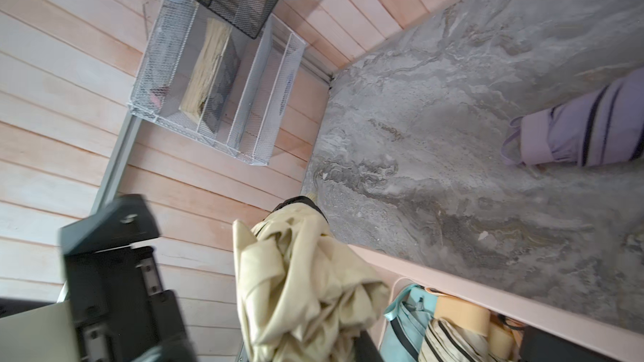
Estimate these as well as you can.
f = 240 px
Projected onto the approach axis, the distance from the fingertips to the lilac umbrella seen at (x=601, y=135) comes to 0.151 metres.
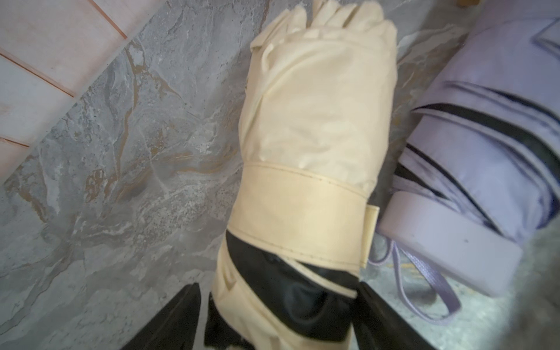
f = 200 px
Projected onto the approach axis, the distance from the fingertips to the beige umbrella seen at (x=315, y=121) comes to 0.014 metres.
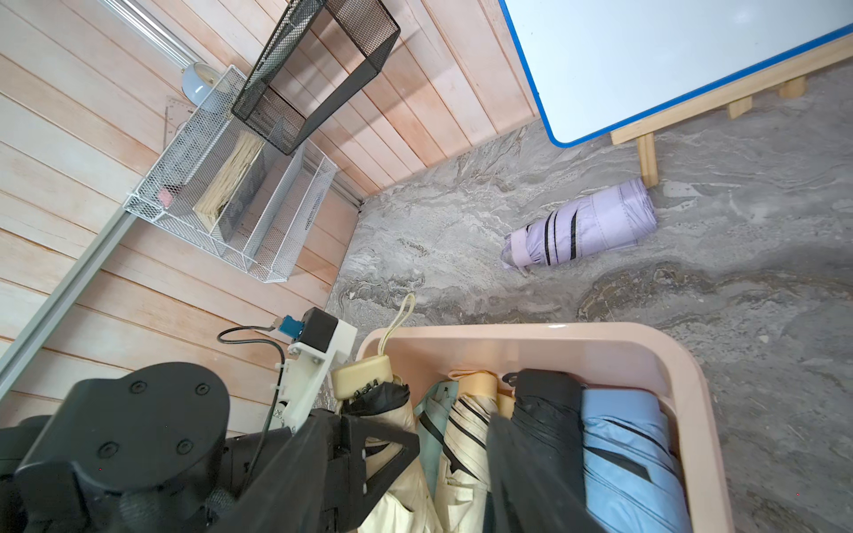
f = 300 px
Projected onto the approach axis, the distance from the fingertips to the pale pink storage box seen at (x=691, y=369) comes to 0.056 metres.
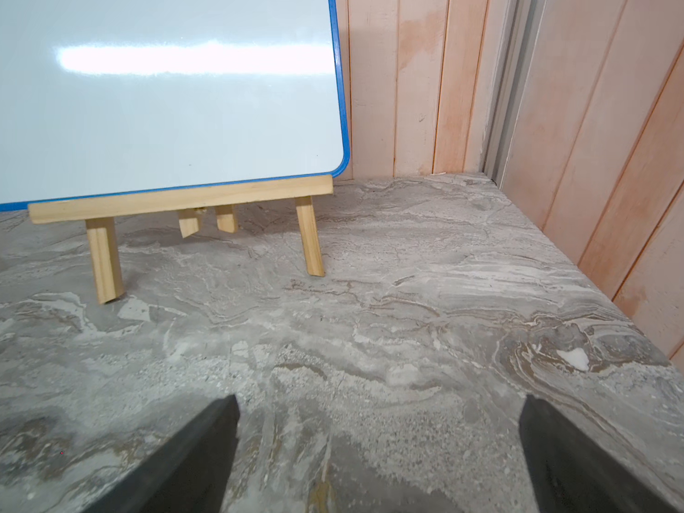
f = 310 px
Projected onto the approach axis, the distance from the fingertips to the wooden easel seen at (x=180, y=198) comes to 0.167 metres.
